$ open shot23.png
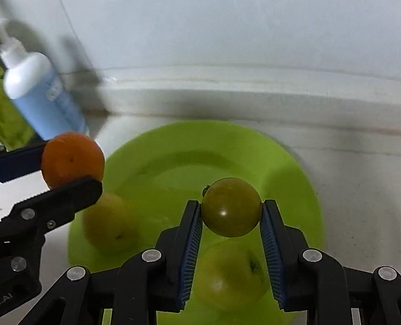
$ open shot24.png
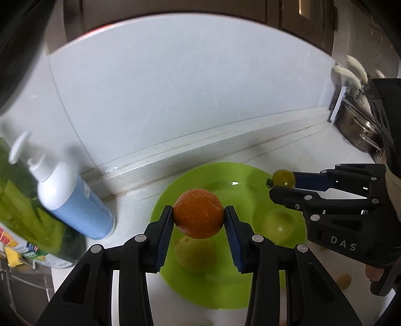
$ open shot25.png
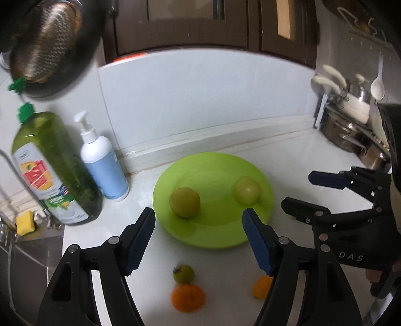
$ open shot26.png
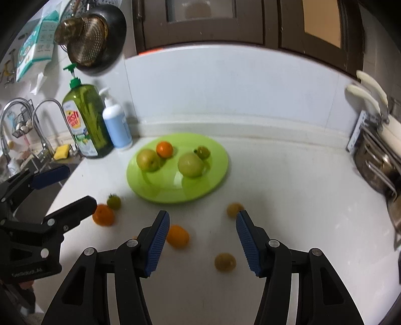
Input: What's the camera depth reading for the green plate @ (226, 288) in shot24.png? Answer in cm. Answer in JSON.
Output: {"result_cm": 14.1}
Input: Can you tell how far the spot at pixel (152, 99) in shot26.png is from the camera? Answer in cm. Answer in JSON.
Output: {"result_cm": 38.2}
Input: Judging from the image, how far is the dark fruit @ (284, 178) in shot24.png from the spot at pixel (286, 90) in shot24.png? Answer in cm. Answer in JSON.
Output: {"result_cm": 23.8}
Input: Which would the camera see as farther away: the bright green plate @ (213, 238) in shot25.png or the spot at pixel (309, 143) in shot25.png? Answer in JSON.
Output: {"result": "spot at pixel (309, 143) in shot25.png"}
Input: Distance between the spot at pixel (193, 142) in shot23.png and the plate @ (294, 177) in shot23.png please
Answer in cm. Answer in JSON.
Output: {"result_cm": 10.2}
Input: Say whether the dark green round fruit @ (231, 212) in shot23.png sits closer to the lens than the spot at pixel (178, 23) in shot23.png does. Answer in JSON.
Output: {"result": true}
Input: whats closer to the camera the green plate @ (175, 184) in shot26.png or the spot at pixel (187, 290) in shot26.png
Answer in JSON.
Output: {"result": "spot at pixel (187, 290) in shot26.png"}
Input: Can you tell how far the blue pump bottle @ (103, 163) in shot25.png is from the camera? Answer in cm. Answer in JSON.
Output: {"result_cm": 21.8}
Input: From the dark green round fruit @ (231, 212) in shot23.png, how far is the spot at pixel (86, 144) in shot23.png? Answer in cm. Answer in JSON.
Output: {"result_cm": 9.4}
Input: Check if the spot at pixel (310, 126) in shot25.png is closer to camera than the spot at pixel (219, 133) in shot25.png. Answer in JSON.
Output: {"result": false}
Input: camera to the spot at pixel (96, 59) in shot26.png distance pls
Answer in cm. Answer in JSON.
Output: {"result_cm": 25.1}
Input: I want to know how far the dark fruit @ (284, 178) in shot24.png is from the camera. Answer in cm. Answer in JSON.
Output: {"result_cm": 14.0}
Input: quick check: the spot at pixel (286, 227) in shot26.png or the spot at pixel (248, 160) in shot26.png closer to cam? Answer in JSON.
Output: {"result": "spot at pixel (286, 227) in shot26.png"}
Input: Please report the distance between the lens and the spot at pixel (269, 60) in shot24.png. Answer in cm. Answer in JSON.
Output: {"result_cm": 19.5}
